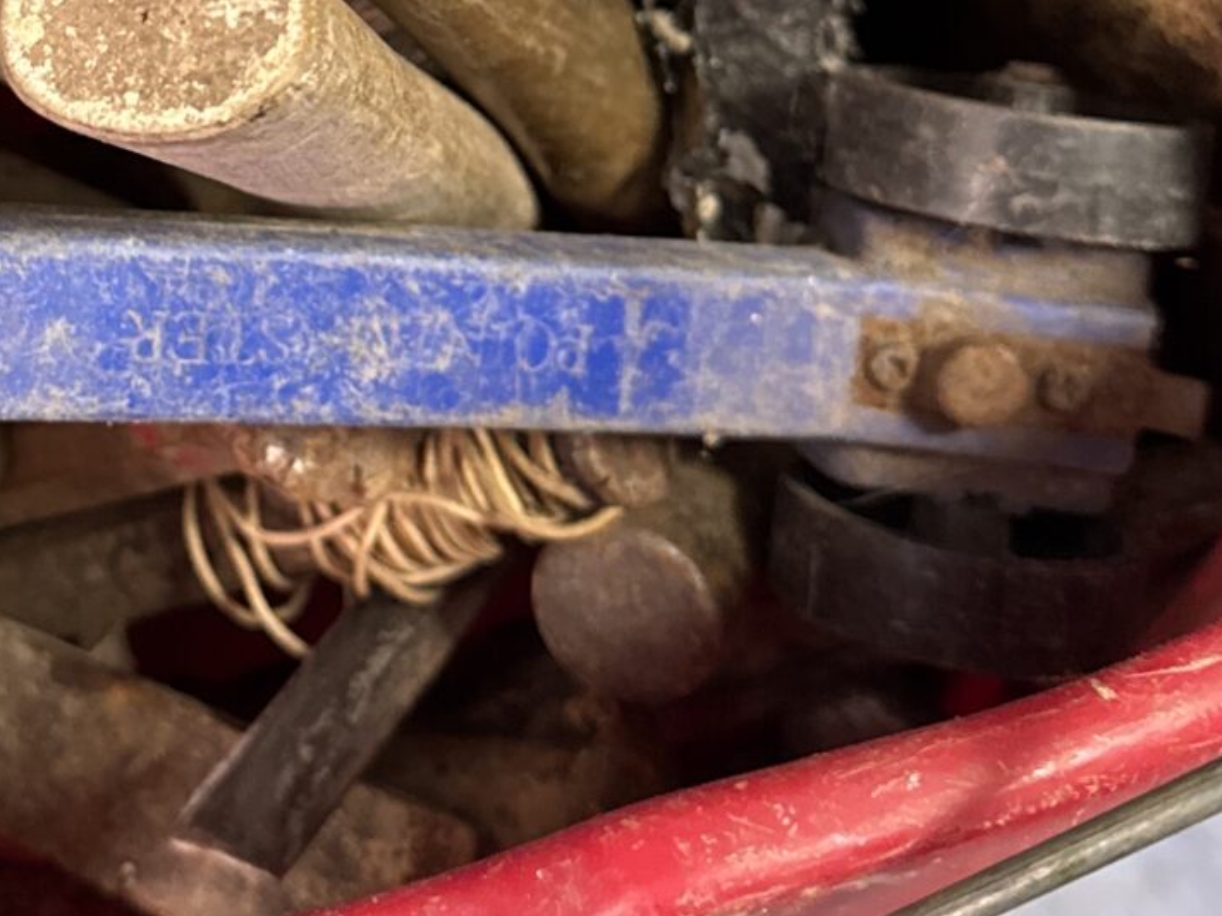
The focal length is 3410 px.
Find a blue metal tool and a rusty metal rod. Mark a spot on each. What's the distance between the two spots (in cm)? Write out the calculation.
Blue metal tool: at (514, 337), depth ≈ 48.6 cm
Rusty metal rod: at (329, 724), depth ≈ 52.1 cm
Gap in the image plane ≈ 6.8 cm
Depth gap = 52.1 - 48.6 = 3.5 cm
Straight-line distance = √(gap in the image plane² + depth gap²) = √(6.8² + 3.5²) = 7.6 cm
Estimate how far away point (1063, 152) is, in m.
0.506
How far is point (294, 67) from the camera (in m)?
0.426
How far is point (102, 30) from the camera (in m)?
0.430
